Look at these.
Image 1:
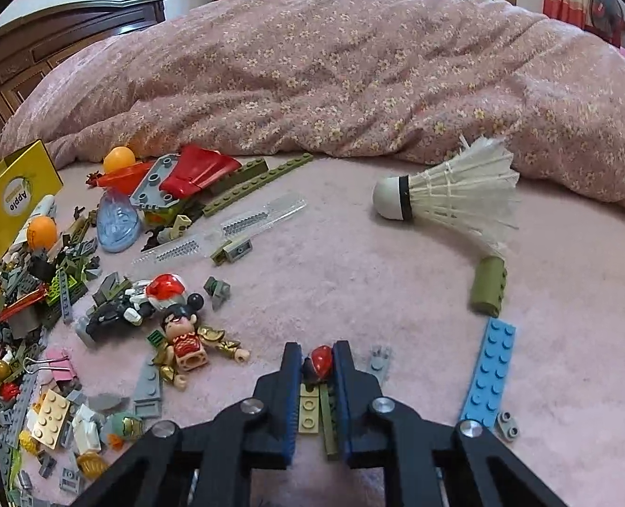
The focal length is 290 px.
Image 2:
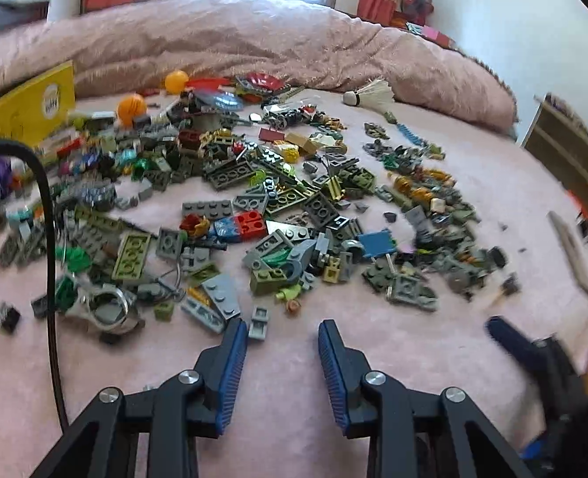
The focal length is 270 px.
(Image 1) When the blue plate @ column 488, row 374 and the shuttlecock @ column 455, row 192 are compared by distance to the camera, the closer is the blue plate.
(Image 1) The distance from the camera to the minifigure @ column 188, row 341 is 0.116m.
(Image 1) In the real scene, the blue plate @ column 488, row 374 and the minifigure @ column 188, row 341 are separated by 0.133m, point to point.
